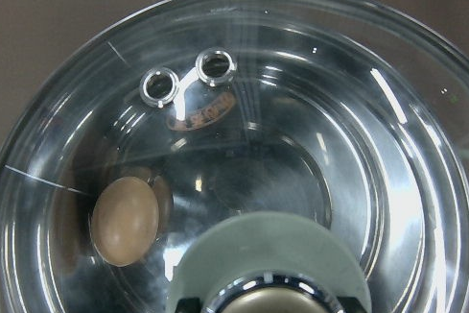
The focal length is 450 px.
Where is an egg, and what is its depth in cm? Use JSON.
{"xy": [127, 211], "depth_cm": 27.7}
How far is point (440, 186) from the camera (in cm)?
23.0
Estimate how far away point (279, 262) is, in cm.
15.3
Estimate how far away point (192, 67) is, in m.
0.239
